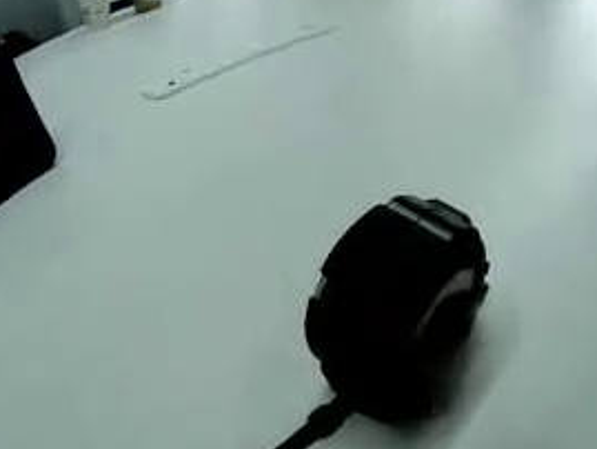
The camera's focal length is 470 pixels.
**I need to know: is the spot at (x=245, y=130) over 0.33 meters from the camera? Return a boolean.**
True

**The spot at (x=247, y=283) closer than 0.65 meters to the lens? Return a boolean.**
True

**Let me check the distance from the spot at (x=112, y=305) to the spot at (x=289, y=441). (in metres) Use a full sentence.**
A straight line from the spot at (x=112, y=305) to the spot at (x=289, y=441) would be 0.148 meters long.

